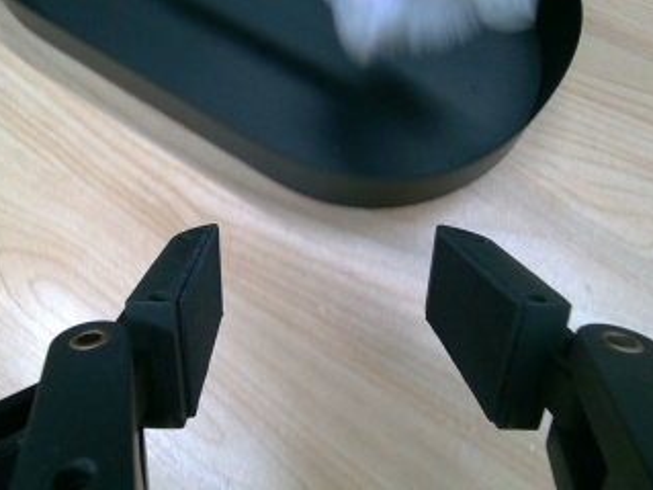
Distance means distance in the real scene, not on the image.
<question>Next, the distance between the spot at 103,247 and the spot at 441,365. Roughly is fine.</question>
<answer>6 in</answer>
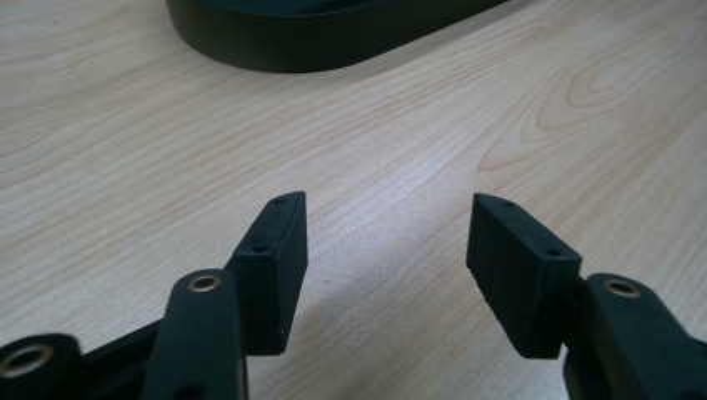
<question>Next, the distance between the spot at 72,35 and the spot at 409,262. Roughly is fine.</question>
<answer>9 in</answer>
